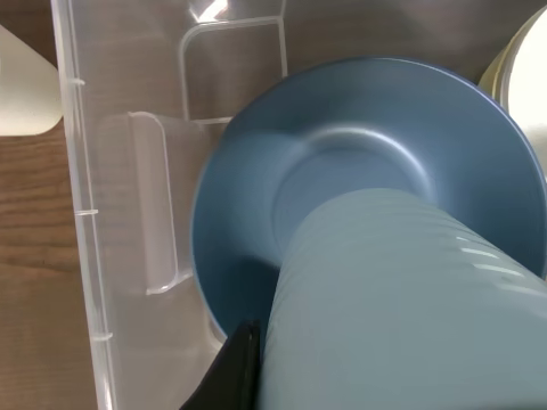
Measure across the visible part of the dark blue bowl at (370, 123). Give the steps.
Physical size: about 15.8 cm
Opposite edges: (194, 214), (532, 152)
Size in the image = sqrt((532 - 194)^2 + (214 - 152)^2) = 344 px
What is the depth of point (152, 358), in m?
0.185
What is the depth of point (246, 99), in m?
0.267
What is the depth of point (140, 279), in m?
0.173
